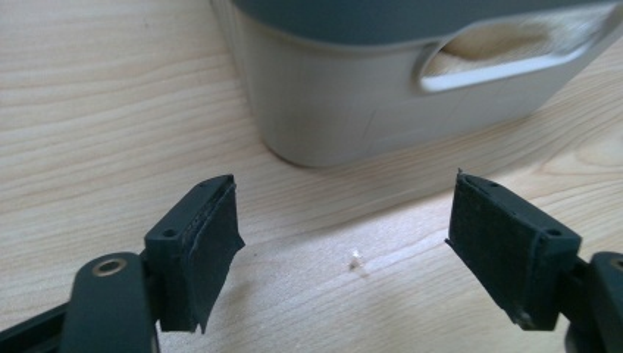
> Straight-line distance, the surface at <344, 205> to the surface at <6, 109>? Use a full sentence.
The straight-line distance between the surface at <344, 205> and the surface at <6, 109> is 17.0 cm.
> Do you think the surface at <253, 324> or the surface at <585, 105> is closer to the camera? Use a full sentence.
When the surface at <253, 324> and the surface at <585, 105> are compared by distance to the camera, the closer is the surface at <253, 324>.
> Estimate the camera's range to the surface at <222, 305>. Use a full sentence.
The surface at <222, 305> has a depth from the camera of 11.9 cm.
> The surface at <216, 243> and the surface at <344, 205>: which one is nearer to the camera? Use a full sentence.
Between the surface at <344, 205> and the surface at <216, 243>, the nearer to the camera turns out to be the surface at <216, 243>.
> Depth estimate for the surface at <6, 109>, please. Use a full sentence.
The z-distance from the camera to the surface at <6, 109> is 15.5 cm.
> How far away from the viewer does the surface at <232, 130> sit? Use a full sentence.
The picture puts the surface at <232, 130> at a depth of 16.2 cm.
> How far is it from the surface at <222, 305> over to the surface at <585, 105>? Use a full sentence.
A straight line from the surface at <222, 305> to the surface at <585, 105> would be 24.0 cm long.
